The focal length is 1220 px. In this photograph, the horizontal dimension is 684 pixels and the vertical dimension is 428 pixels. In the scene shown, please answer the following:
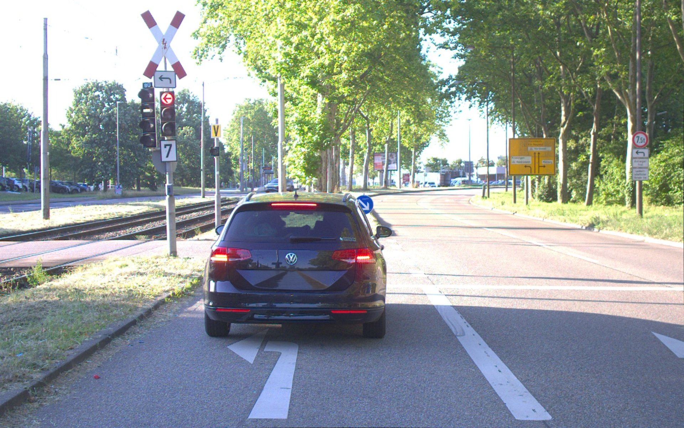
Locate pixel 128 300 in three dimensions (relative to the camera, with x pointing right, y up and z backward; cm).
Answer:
(-253, -108, -1463)

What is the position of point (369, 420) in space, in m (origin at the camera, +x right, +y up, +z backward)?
(0.20, -1.40, -8.16)

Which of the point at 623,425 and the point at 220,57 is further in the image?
the point at 220,57

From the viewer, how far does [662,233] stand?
35.7m

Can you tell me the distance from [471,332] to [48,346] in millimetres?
4667

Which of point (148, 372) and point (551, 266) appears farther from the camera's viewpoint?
point (551, 266)

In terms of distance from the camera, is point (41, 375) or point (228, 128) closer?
point (41, 375)

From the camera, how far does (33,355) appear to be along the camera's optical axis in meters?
10.2

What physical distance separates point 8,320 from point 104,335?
1.57 meters

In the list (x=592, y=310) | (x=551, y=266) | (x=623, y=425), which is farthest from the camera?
(x=551, y=266)

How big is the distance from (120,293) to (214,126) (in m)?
19.7

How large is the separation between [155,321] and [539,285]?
24.6 feet

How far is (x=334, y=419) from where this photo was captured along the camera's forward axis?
321 inches

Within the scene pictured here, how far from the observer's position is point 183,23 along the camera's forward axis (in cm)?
2206

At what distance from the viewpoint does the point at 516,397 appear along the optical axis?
900cm

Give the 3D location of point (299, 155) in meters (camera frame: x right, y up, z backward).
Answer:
(-1.56, 2.08, -47.51)

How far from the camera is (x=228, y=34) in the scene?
69.2 metres

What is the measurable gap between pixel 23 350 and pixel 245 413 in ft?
9.68

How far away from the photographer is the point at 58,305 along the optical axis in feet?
45.6

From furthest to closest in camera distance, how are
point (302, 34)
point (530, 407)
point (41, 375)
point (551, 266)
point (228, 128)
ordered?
point (302, 34) > point (228, 128) > point (551, 266) > point (41, 375) > point (530, 407)

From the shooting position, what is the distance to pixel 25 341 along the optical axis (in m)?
10.8

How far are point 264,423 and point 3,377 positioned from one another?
2172mm

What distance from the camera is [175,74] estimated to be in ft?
72.2
